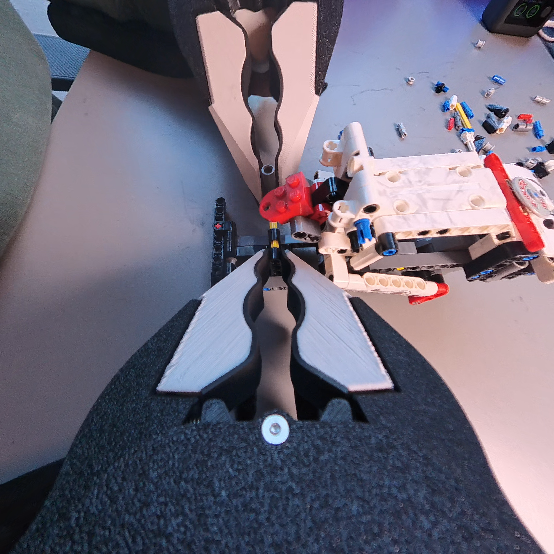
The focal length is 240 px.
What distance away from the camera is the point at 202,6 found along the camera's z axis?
0.410ft

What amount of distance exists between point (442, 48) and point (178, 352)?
474 millimetres

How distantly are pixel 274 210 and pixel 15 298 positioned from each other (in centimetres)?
17.4

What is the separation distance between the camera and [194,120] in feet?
0.73

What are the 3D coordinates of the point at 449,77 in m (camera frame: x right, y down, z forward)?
(0.211, -0.243, 0.289)

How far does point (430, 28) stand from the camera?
0.33 metres

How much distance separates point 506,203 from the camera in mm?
108

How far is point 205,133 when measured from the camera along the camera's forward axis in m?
0.22

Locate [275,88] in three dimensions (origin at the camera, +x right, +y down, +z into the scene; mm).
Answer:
(-1, -121, 153)

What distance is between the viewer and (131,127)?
0.21 m

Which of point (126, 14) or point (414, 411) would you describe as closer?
point (414, 411)

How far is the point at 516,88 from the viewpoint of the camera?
294 mm

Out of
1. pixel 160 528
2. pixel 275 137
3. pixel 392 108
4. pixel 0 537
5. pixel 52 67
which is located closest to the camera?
pixel 160 528

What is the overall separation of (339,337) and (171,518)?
5.8 centimetres

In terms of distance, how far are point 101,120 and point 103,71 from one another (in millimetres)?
68

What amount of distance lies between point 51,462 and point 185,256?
0.13 meters

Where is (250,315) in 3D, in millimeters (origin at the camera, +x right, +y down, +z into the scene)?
(-11, 16, 99)

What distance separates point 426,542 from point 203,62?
19.8 centimetres

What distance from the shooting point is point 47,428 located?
0.421 feet

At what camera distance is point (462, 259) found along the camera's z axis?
12.2cm

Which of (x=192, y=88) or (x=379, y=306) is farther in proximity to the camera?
(x=192, y=88)

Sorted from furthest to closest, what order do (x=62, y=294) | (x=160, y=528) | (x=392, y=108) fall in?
(x=392, y=108) → (x=62, y=294) → (x=160, y=528)

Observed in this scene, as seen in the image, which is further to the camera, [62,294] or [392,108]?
[392,108]
